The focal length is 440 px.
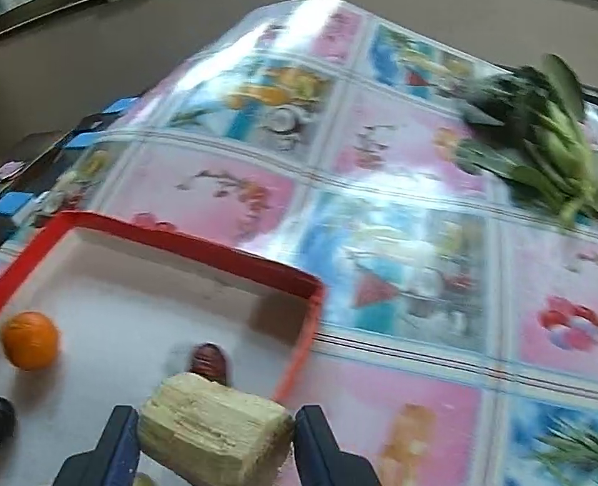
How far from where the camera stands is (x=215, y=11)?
1.206 meters

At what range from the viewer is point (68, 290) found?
271 mm

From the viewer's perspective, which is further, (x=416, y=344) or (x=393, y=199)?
(x=393, y=199)

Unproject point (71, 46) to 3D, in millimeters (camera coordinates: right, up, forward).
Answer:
(-783, 759, 1345)

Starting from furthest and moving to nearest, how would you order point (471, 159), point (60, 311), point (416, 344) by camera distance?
point (471, 159) → point (60, 311) → point (416, 344)

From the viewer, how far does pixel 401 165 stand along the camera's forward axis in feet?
1.207

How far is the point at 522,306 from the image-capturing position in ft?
0.813

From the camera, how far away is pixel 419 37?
0.504m

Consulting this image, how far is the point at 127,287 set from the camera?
27.1 centimetres

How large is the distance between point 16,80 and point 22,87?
0.048m

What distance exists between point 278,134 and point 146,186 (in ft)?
0.395

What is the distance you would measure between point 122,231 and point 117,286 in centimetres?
3.8

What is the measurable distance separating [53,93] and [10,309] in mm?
1562

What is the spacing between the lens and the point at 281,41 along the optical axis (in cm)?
44.8

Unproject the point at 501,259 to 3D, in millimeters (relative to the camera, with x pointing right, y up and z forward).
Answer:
(139, -6, 279)

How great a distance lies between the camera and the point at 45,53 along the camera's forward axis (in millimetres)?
1374

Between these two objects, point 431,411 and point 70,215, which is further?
point 70,215

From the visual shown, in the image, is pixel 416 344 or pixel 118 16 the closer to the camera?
pixel 416 344

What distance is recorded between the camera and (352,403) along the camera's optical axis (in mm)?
211

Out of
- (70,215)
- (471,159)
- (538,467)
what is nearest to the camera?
(538,467)

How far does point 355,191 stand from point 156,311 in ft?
0.589

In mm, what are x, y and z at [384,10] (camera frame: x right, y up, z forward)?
(264, 653, 1100)

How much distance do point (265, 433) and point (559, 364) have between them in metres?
0.199
